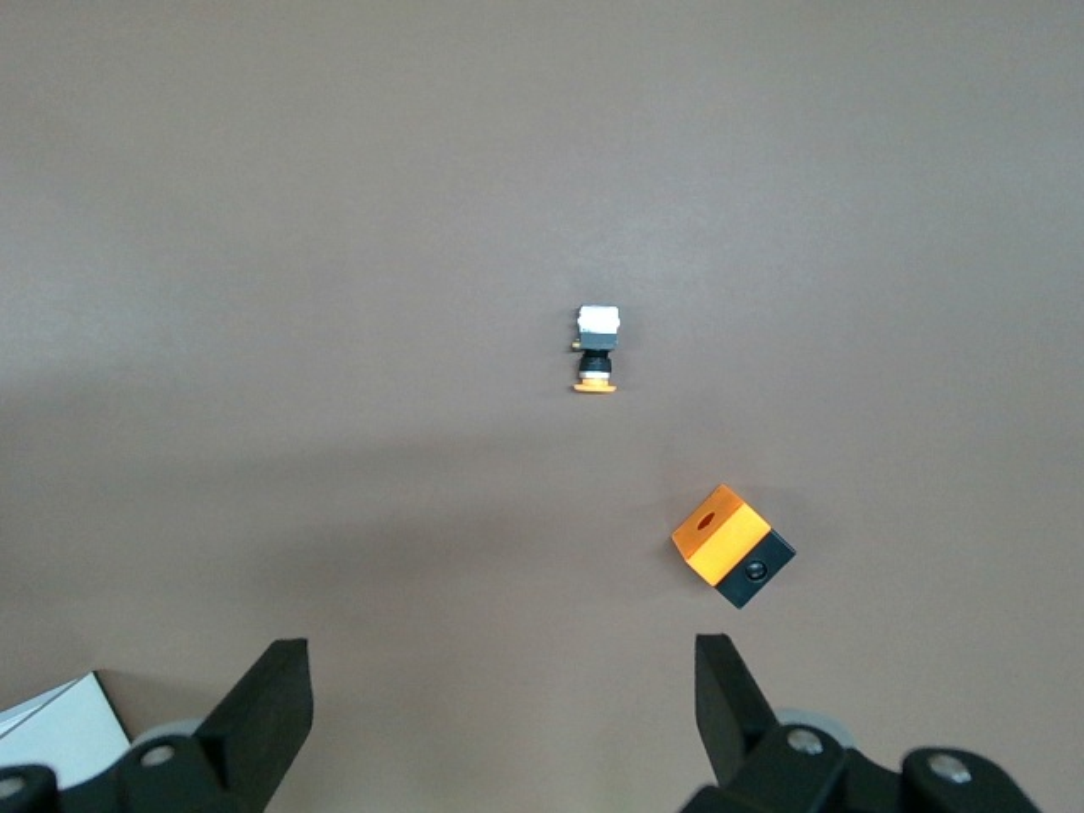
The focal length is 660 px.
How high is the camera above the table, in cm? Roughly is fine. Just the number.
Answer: 61
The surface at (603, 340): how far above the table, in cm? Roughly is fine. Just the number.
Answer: 3
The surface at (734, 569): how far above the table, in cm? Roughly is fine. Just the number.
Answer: 7
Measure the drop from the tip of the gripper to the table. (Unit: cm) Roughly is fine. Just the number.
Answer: 46
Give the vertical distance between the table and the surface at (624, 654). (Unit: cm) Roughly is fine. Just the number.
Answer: 0
